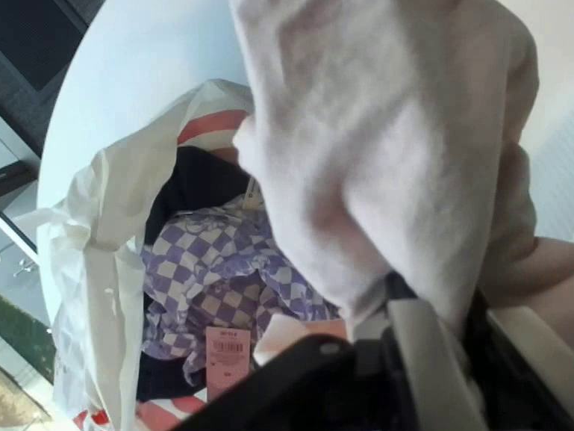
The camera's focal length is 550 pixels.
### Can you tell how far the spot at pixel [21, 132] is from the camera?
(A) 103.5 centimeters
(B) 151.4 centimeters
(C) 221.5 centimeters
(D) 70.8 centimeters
(B) 151.4 centimeters

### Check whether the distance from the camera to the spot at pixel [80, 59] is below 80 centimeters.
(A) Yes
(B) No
(A) Yes

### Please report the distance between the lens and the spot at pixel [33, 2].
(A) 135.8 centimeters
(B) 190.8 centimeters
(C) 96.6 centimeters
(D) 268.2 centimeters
(A) 135.8 centimeters

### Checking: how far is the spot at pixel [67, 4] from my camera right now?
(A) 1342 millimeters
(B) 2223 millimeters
(A) 1342 millimeters

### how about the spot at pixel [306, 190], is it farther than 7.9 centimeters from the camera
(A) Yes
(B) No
(A) Yes

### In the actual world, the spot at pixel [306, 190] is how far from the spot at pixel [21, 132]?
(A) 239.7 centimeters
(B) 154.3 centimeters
(B) 154.3 centimeters

